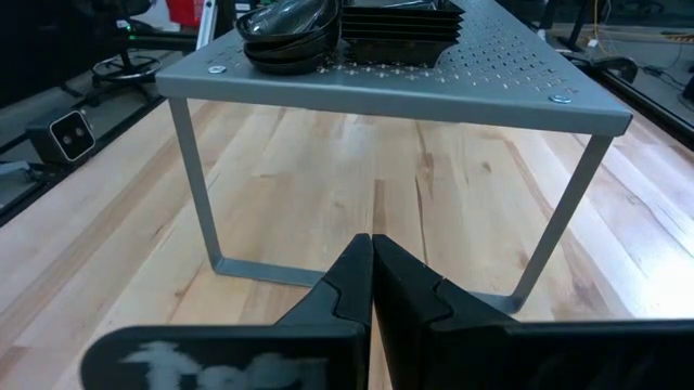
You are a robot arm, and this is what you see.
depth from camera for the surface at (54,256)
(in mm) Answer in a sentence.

The surface at (54,256) sits 280mm from the camera.

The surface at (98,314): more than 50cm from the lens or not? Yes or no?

No

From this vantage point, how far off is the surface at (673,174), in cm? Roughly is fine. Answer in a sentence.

The distance from the camera to the surface at (673,174) is 40cm.

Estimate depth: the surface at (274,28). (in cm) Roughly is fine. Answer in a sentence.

The depth of the surface at (274,28) is 19cm.

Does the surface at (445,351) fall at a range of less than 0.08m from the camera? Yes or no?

Yes

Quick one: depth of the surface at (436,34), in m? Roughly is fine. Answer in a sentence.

The camera sees the surface at (436,34) at a depth of 0.18m.

